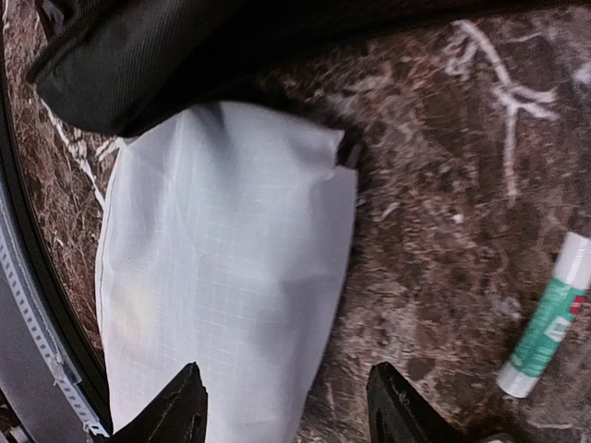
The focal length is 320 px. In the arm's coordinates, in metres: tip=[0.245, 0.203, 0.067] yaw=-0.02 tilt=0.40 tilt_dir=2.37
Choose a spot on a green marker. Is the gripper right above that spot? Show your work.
Green marker: at (538, 336)
Where the gripper would land: (313, 332)
Offset right in the image ≈ 0.105 m
Offset up in the image ≈ -0.003 m
Image right, in the arm's axes = (cos(yaw), sin(yaw)) = (cos(-0.02), sin(-0.02)) = (1.000, -0.020)
Image up, in the arm's axes = (-sin(yaw), cos(yaw)) = (0.020, 1.000)
Move = offset right · image right + offset up · image up = 0.105 · (1.000, -0.020) + (-0.003) · (0.020, 1.000) = (0.105, -0.005) m
Target = tip + move = (0.245, 0.203) + (0.105, -0.005) = (0.350, 0.198) m
Length of the move = √(0.105² + (-0.005)²) = 0.105 m
Lined up (within 0.02 m)? 0.105 ≥ 0.02, so no
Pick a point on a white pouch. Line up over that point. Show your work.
White pouch: at (224, 245)
Where the gripper would land: (313, 332)
Offset right in the image ≈ -0.030 m
Offset up in the image ≈ 0.039 m
Image right, in the arm's axes = (cos(yaw), sin(yaw)) = (cos(-0.02), sin(-0.02)) = (1.000, -0.020)
Image up, in the arm's axes = (-sin(yaw), cos(yaw)) = (0.020, 1.000)
Move = offset right · image right + offset up · image up = -0.030 · (1.000, -0.020) + 0.039 · (0.020, 1.000) = (-0.029, 0.040) m
Target = tip + move = (0.245, 0.203) + (-0.029, 0.040) = (0.216, 0.243) m
Length of the move = √((-0.029)² + 0.040²) = 0.049 m
Lined up already (within 0.02 m)? 0.049 ≥ 0.02, so no
